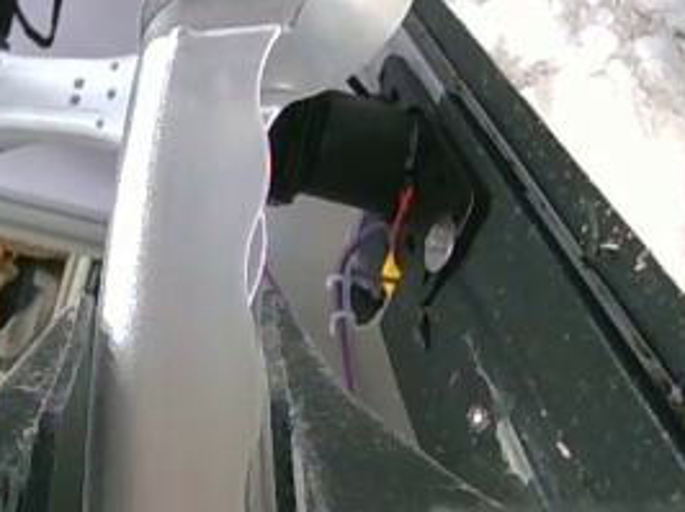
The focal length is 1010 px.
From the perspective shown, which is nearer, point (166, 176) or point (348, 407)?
point (348, 407)

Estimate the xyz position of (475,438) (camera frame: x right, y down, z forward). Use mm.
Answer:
(56, 79, 453)

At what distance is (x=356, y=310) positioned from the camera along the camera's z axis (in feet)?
2.057

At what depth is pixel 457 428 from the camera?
0.470 metres

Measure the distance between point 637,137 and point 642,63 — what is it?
3.1cm

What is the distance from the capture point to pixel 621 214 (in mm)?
393

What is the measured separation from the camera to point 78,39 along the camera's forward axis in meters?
0.818

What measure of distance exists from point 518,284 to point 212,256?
0.336 metres

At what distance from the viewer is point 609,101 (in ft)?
1.372

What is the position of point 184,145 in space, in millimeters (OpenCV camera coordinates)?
(-23, -16, 143)

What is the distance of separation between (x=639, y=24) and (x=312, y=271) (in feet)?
1.197

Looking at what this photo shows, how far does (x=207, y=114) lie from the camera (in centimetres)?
14.7

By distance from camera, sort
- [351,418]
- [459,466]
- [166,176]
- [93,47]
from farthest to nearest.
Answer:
[93,47], [459,466], [166,176], [351,418]

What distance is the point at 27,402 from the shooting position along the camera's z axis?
0.102 metres

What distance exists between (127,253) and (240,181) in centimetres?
1.9

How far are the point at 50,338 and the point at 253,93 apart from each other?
0.164 feet

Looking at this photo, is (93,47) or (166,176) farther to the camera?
(93,47)

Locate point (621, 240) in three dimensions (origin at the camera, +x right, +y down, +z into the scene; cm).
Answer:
(10.3, -0.6, 39.1)

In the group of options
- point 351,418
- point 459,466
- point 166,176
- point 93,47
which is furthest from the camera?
point 93,47

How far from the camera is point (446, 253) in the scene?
513 millimetres

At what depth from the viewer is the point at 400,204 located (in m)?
0.573

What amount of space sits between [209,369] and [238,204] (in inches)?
1.00
